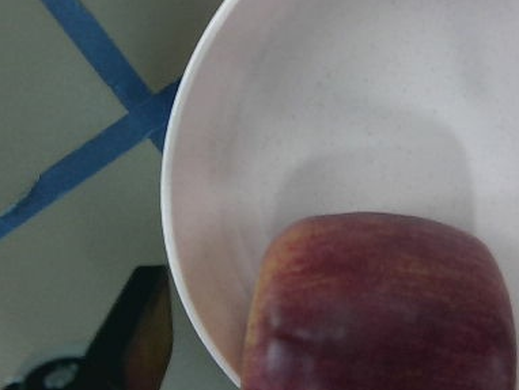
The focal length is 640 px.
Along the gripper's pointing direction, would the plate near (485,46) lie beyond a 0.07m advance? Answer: No
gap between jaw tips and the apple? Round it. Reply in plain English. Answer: Looks like 0.02m.
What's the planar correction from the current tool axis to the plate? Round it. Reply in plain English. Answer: Move 0.04m right and 0.05m up to align with the plate.
